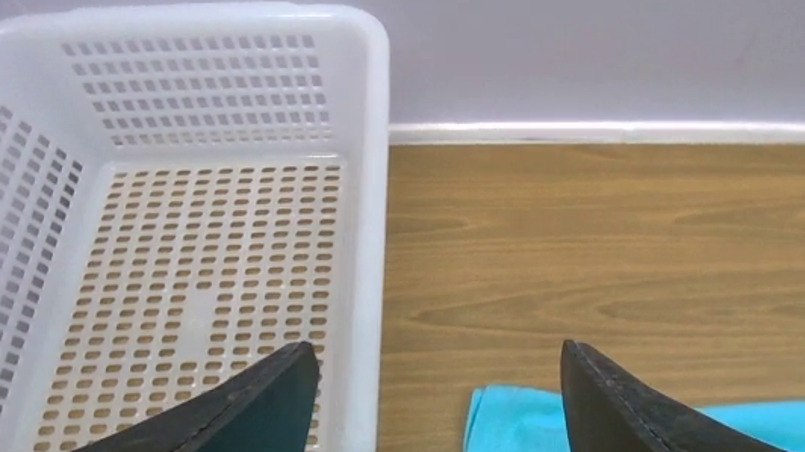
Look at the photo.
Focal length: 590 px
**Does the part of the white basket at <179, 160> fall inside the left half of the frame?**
Yes

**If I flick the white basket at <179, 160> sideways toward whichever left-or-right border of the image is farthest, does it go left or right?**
Right

